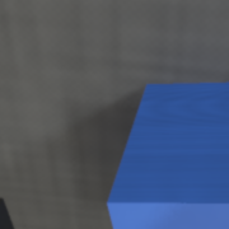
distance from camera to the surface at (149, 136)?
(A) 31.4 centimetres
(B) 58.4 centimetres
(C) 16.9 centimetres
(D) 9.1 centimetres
(D)
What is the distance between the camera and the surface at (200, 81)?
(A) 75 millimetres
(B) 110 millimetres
(B)
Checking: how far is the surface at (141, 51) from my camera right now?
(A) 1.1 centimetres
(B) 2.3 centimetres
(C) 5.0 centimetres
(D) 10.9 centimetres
(D)
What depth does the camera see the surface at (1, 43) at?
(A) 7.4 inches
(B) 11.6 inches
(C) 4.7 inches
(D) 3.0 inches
(C)
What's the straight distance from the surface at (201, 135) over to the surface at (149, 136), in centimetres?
1.3 centimetres
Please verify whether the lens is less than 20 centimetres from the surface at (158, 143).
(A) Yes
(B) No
(A)
